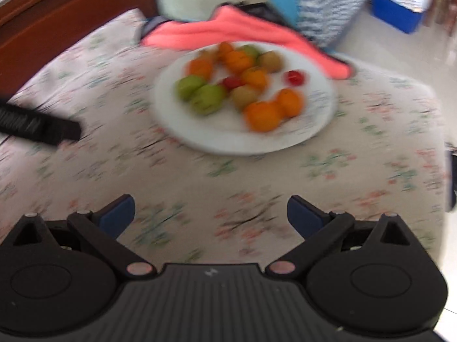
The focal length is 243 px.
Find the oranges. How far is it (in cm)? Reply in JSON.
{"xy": [263, 116], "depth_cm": 20.7}
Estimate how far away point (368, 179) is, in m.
0.186
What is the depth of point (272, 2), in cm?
35.0
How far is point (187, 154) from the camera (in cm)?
22.1
